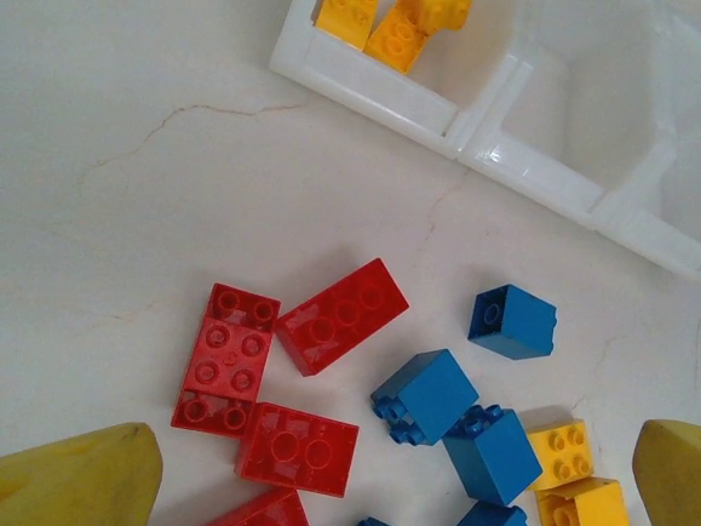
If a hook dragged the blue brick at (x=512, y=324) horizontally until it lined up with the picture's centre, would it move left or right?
Left
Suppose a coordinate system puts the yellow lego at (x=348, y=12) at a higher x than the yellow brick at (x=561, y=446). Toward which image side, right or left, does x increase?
Left
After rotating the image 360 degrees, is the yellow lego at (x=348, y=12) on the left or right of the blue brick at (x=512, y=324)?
Left
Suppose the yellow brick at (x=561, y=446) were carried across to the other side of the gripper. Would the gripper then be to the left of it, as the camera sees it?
No
